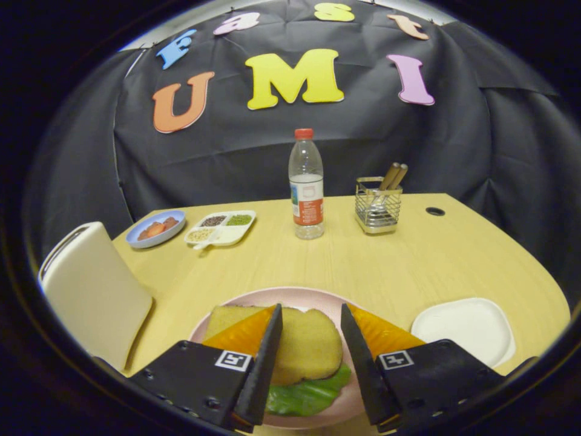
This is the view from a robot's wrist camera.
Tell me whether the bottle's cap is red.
Yes, the cap on the bottle is red.
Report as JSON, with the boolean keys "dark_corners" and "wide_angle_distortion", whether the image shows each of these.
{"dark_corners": true, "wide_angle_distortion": true}
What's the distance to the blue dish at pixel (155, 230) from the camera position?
It's roughly 452 mm from the lens.
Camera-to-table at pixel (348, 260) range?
The depth is 305 mm.
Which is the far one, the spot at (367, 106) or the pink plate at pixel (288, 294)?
Looks like the spot at (367, 106).
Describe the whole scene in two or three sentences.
A two-fingered gripper reaches over a light wooden table toward a pink plate holding bread and a green leaf. Around it are a clear bottle, a wire holder with utensils, a cream-colored appliance and several dishes, some with food in them. Behind the table hangs a dark cloth decorated with colorful letters.
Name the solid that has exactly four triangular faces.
A tetrahedron
